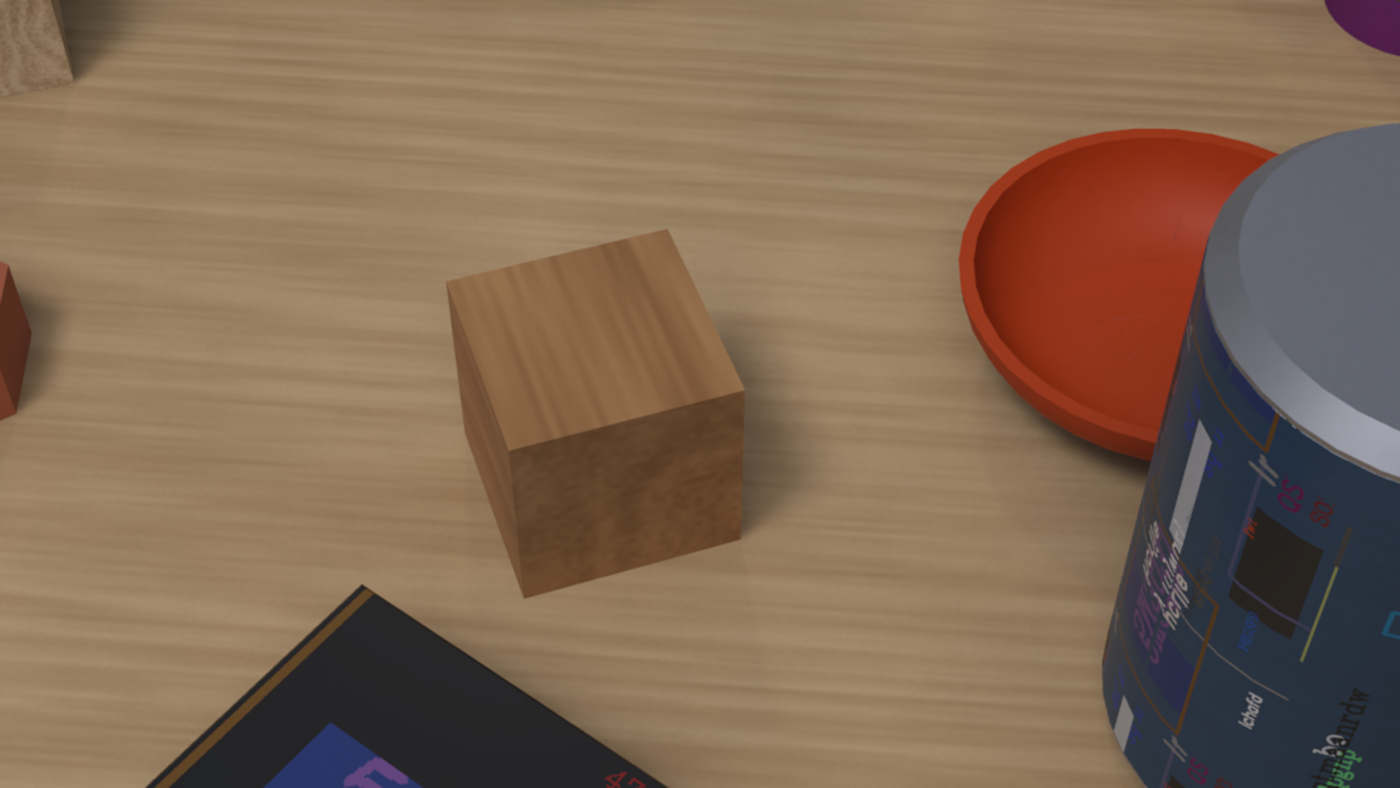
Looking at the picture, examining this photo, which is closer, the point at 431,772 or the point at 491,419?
the point at 431,772

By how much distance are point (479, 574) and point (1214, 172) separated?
17.8 centimetres

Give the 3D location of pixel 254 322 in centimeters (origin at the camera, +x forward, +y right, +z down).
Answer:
(44.1, -9.3, -1.5)

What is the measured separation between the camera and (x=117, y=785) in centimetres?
36.8

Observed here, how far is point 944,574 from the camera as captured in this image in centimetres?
39.8

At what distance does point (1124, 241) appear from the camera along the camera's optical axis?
0.45 m

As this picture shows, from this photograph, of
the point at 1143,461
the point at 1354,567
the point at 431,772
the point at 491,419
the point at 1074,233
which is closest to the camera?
the point at 1354,567

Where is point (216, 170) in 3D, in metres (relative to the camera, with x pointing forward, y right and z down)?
(0.472, -0.108, -0.050)

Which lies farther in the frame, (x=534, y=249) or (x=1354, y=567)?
(x=534, y=249)

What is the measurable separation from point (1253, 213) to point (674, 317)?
11.6cm

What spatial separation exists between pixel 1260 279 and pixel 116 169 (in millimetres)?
276

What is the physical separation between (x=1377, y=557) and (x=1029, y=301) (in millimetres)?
156

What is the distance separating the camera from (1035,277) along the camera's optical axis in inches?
17.37

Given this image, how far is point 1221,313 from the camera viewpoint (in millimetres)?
296

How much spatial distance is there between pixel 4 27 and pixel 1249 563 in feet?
1.01

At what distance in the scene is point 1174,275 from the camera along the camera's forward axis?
445 mm

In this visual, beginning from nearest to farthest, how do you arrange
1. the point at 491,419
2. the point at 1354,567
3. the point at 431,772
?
the point at 1354,567
the point at 431,772
the point at 491,419

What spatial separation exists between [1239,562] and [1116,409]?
113 millimetres

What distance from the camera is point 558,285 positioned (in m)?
0.39

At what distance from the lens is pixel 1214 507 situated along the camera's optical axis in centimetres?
30.9

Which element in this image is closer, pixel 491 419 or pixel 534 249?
pixel 491 419

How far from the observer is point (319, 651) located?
1.156 feet

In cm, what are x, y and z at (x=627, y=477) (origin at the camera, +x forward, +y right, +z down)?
(37.8, -1.3, 1.5)
